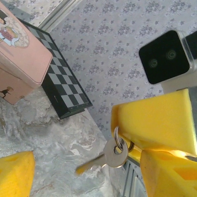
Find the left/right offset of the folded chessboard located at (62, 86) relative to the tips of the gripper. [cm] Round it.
It comes to 8 centimetres left.
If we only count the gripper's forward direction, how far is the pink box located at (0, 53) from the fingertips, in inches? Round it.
9 inches ahead.
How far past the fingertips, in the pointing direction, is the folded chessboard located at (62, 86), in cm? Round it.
40 centimetres ahead.
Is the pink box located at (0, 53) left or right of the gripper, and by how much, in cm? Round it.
Should be 15 centimetres left.
